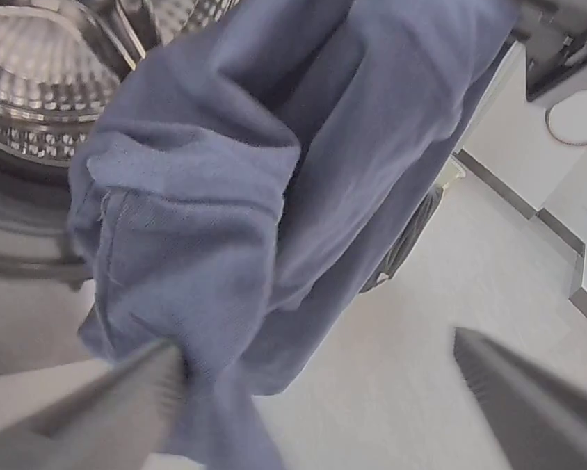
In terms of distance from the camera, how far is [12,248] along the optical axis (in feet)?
0.93

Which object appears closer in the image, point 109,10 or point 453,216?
point 109,10

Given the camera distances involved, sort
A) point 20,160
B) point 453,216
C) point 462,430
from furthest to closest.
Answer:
point 453,216 > point 462,430 > point 20,160

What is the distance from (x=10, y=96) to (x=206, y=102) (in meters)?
0.47

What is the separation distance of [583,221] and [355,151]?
2809mm

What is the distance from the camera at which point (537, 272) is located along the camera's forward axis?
1.58m

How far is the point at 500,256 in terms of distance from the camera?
1522 mm

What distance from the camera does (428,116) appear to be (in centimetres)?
11.5

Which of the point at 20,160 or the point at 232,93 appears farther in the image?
the point at 20,160

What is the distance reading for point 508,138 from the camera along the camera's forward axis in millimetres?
2146

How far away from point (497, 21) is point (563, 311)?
1.76m

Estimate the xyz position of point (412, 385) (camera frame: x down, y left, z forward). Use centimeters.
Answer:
(34.1, -25.3, 77.1)

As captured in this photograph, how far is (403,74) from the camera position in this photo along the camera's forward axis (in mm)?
106

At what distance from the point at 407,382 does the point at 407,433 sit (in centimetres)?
12.3

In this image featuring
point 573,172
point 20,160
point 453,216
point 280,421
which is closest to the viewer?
point 20,160

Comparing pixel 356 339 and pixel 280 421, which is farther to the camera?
pixel 356 339

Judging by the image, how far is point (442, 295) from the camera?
42.74 inches

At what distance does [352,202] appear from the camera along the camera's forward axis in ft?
0.45

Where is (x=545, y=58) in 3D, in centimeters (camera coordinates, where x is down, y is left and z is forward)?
(-8.5, -13.0, 14.4)

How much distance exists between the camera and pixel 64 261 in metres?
0.33

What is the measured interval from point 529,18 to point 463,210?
5.829 ft

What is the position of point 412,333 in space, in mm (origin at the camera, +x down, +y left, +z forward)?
(258, -297, 902)

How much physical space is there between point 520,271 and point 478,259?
0.994 feet
